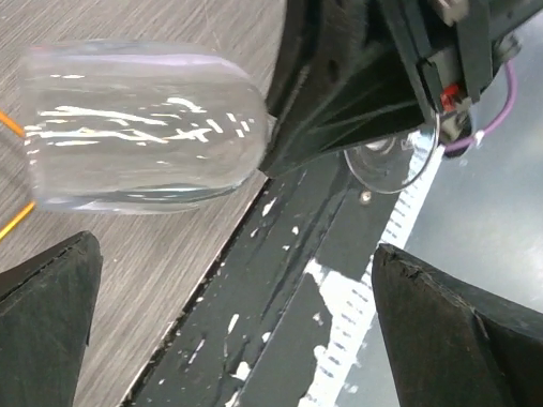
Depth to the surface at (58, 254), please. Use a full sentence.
The distance between the lens and the surface at (58, 254) is 123mm.

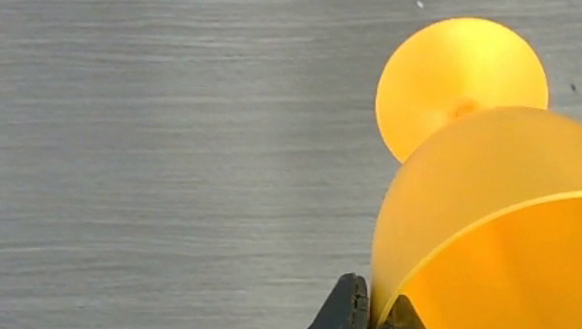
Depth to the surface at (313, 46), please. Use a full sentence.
The distance between the lens and the surface at (313, 46) is 388mm.

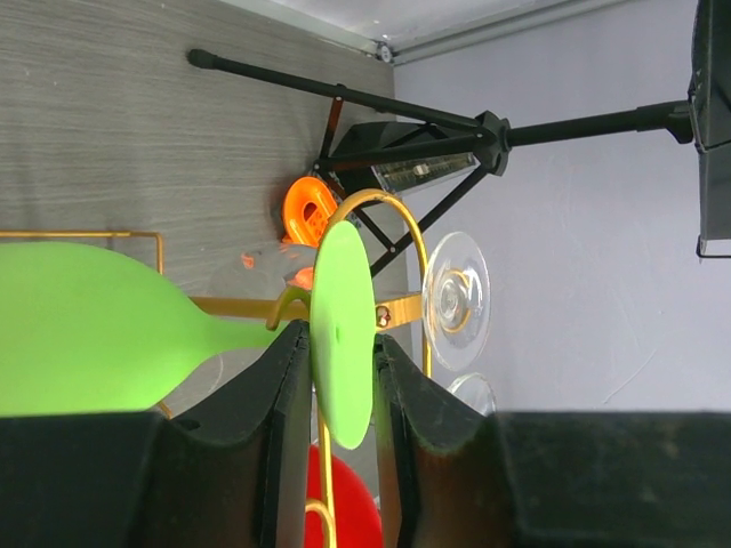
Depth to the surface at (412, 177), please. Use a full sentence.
The distance between the lens and the surface at (412, 177) is 679mm.

